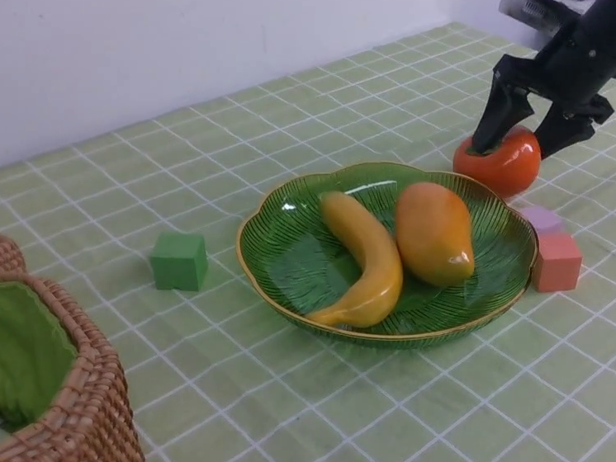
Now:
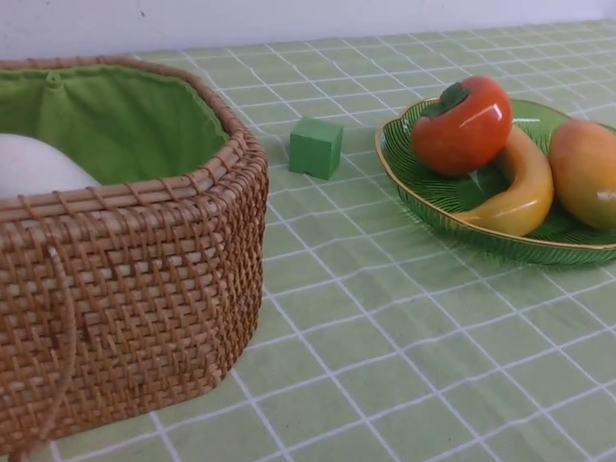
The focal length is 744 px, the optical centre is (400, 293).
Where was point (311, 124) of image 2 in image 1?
[170, 240]
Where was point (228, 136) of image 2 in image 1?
[75, 351]
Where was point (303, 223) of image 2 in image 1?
[179, 351]
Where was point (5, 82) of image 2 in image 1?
out of view
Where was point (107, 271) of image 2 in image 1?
out of view
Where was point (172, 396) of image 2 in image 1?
out of view
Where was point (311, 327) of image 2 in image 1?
out of view
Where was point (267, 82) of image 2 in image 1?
[122, 180]
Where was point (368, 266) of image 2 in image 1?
[251, 385]
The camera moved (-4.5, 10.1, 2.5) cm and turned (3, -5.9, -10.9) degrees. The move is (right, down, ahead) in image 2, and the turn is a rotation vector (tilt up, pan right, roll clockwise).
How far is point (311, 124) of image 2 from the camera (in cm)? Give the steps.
Same point in image 1: (170, 240)
Lens distortion: small
Corrected for the turn = (170, 240) rotated by (-3, 5.9, 10.9) degrees = (262, 246)
Disparity in y = 246 - 124 = 122 px
Pixels from centre = 246 - 293 = -47 px
Depth = (focal length * move down - pixels from centre * move ahead) / disparity = (744 * 10.1 - (-47) * 2.5) / 122 = (7514.4 - (-117.5)) / 122 = 7631.9 / 122 = 62.6 cm
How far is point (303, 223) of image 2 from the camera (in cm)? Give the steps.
Same point in image 1: (179, 351)
Lens distortion: small
Corrected for the turn = (179, 351) rotated by (-3, 5.9, 10.9) degrees = (249, 353)
Disparity in y = 353 - 223 = 130 px
Pixels from centre = 353 - 293 = 60 px
Depth = (focal length * move down - pixels from centre * move ahead) / disparity = (744 * 10.1 - 60 * 2.5) / 130 = (7514.4 - 150) / 130 = 7364.4 / 130 = 56.6 cm
